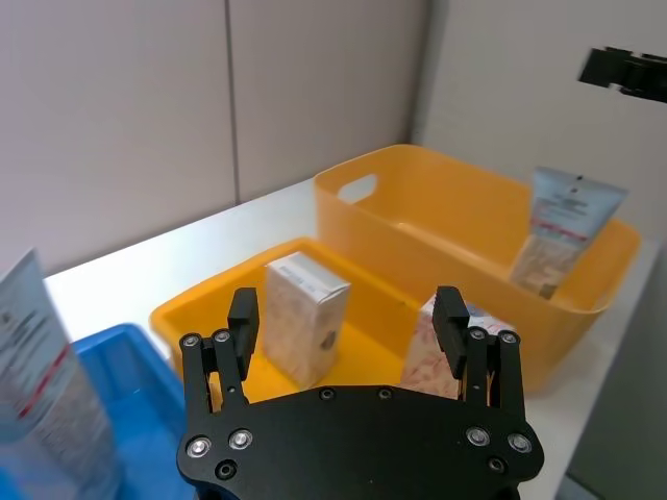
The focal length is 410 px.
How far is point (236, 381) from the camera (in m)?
0.14
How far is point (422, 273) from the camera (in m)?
0.36
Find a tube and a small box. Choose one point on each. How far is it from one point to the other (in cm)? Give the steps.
Tube: pixel (573, 207), depth ~ 36.3 cm
Small box: pixel (306, 296), depth ~ 29.1 cm
Difference in the image plane ~ 24.3 cm
Depth difference = 36.3 - 29.1 = 7.2 cm
Total distance = sqrt(difference in the image plane**2 + depth difference**2) = sqrt(24.3**2 + 7.2**2) = 25.3 cm
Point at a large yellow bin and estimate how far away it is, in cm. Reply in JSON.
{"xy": [441, 221], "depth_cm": 56.7}
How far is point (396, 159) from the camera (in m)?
0.56
